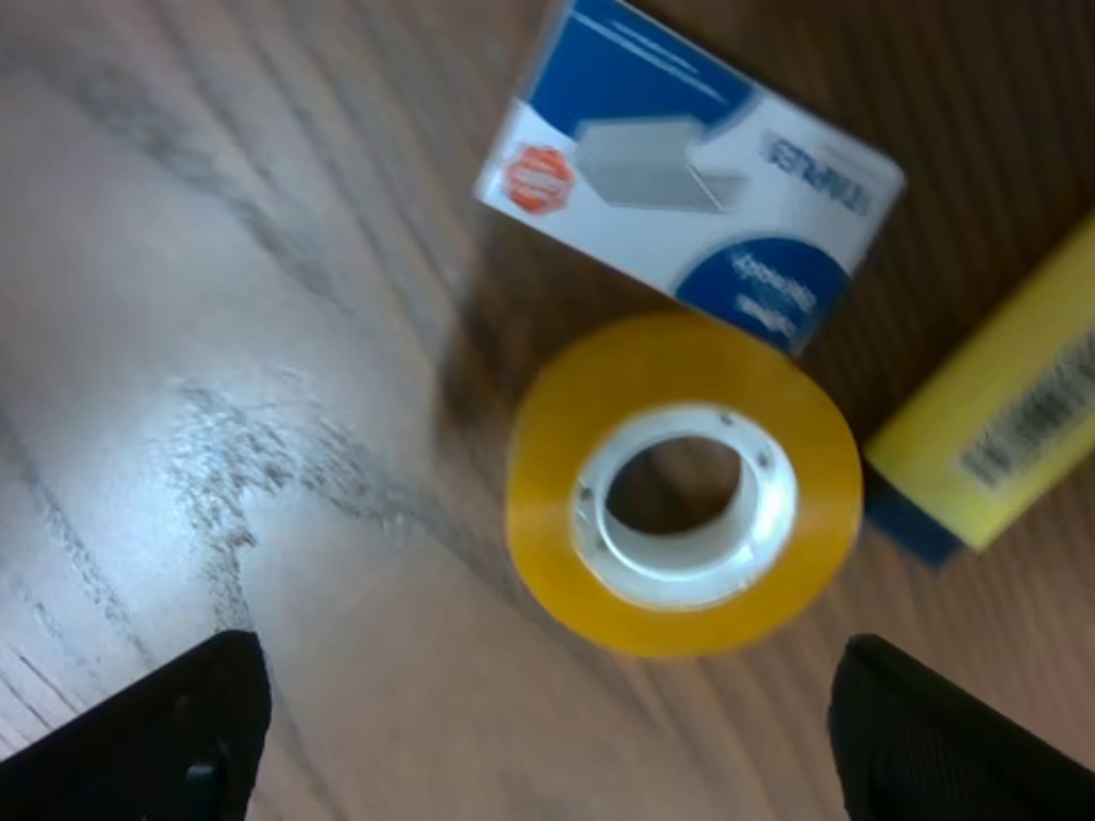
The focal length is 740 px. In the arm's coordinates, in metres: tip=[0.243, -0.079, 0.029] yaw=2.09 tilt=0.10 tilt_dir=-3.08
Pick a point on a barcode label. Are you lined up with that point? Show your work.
Barcode label: pixel (1068, 391)
Going straight down, the gripper lands at: (531, 568)
Offset right in the image ≈ 0.081 m
Offset up in the image ≈ 0.030 m
Image right, in the arm's axes = (cos(yaw), sin(yaw)) = (cos(2.09), sin(2.09)) = (-0.496, 0.868)
Image up, in the arm's axes = (-sin(yaw), cos(yaw)) = (-0.868, -0.496)
Move = offset right * image right + offset up * image up = 0.081 * (-0.496, 0.868) + 0.030 * (-0.868, -0.496) = (-0.066, 0.055) m
New position = tip + move = (0.243, -0.079) + (-0.066, 0.055) = (0.177, -0.024) m
Distance to move = sqrt((-0.066)^2 + 0.055^2) = 0.086 m
Lined up (within 0.02 m)? 0.086 >= 0.02, so no
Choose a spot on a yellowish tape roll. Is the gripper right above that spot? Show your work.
Yellowish tape roll: pixel (683, 594)
Going straight down, the gripper lands at: (531, 568)
Offset right in the image ≈ 0.024 m
Offset up in the image ≈ -0.004 m
Image right, in the arm's axes = (cos(yaw), sin(yaw)) = (cos(2.09), sin(2.09)) = (-0.496, 0.868)
Image up, in the arm's axes = (-sin(yaw), cos(yaw)) = (-0.868, -0.496)
Move = offset right * image right + offset up * image up = 0.024 * (-0.496, 0.868) + (-0.004) * (-0.868, -0.496) = (-0.008, 0.023) m
New position = tip + move = (0.243, -0.079) + (-0.008, 0.023) = (0.235, -0.056) m
Distance to move = sqrt((-0.008)^2 + 0.023^2) = 0.024 m
Lined up (within 0.02 m)? 0.024 >= 0.02, so no
